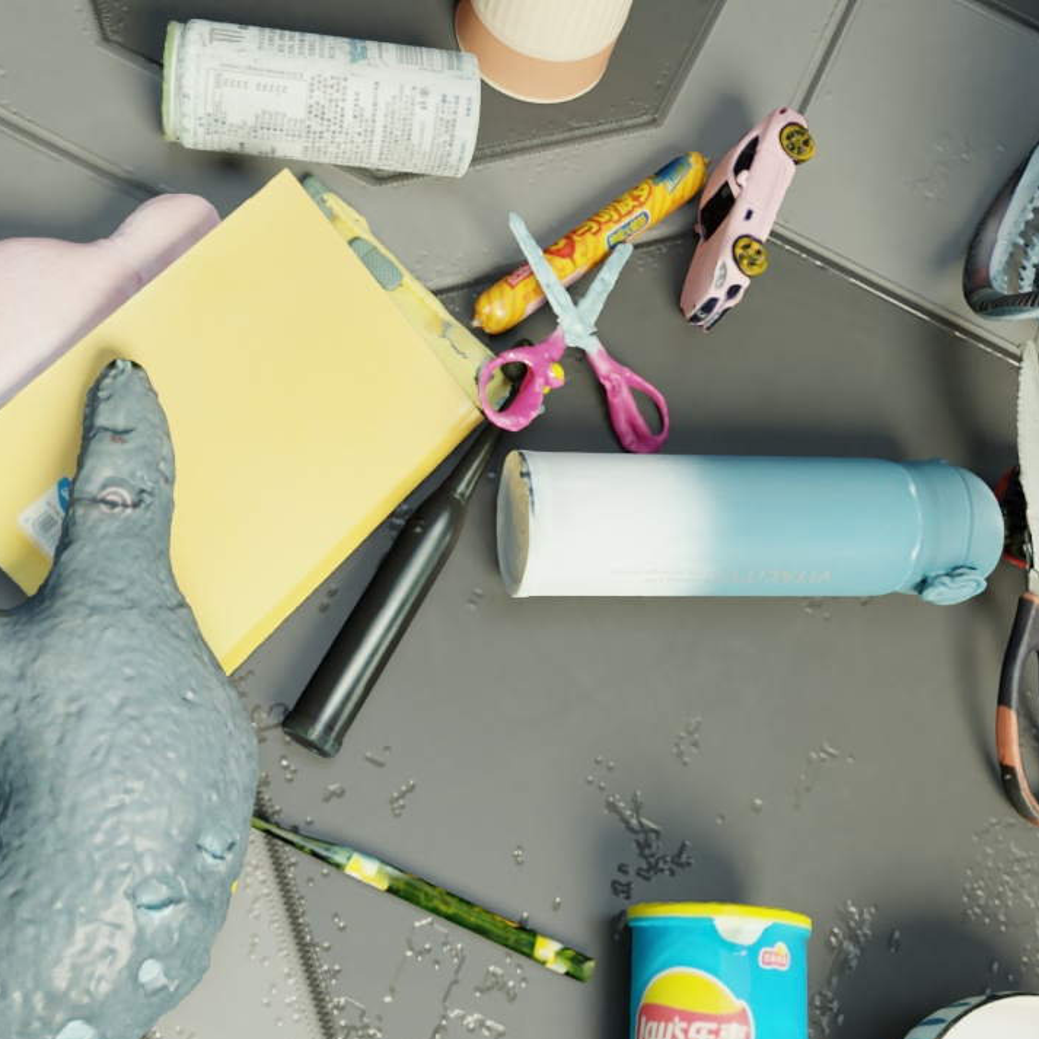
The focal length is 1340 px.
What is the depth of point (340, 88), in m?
0.606
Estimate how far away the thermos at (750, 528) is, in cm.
59.2
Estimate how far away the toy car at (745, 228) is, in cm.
65.2
